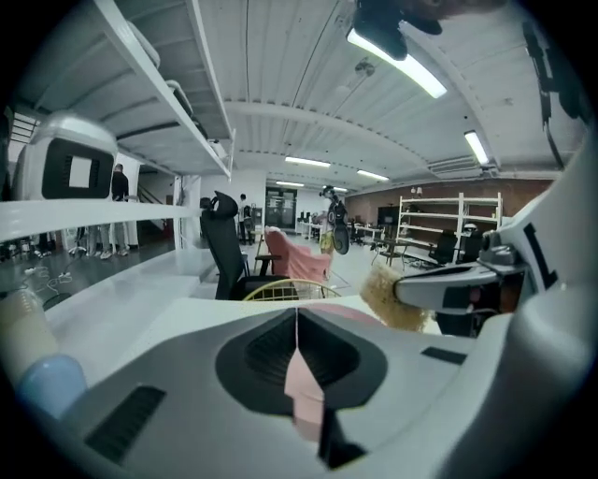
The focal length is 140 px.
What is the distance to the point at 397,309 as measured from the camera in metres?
0.125

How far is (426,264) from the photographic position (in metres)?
3.166

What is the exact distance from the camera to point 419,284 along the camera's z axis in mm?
104

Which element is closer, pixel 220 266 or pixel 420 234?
pixel 220 266

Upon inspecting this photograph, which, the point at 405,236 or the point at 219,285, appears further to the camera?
the point at 405,236

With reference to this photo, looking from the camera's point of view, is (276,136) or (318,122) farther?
(276,136)

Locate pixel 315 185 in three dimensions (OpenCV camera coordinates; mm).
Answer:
(701, -2156, 5345)

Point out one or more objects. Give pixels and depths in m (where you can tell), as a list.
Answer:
- sponge (392,300): 0.130 m
- plate (348,312)

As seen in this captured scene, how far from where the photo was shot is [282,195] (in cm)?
517.6

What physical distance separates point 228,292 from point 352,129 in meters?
3.179

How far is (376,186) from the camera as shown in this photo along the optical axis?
5.132 m

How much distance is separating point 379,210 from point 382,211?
13.9cm

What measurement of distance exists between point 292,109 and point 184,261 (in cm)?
265.3

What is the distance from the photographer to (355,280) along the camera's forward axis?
2368mm

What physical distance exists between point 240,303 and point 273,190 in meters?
5.156

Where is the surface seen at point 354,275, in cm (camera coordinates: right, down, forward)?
(109.8, 67.8, 257.8)

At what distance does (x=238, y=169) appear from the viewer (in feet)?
14.436

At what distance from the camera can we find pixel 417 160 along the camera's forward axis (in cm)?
278.3
